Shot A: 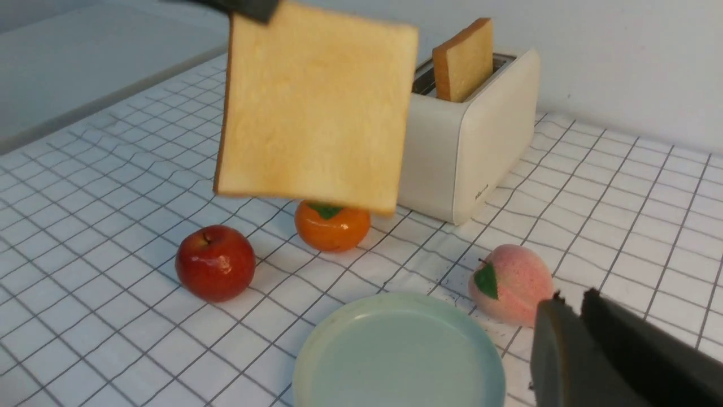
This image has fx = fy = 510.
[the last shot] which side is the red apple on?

Left

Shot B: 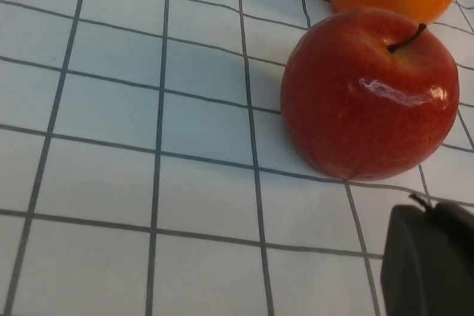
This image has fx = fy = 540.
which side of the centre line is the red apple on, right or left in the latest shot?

Right

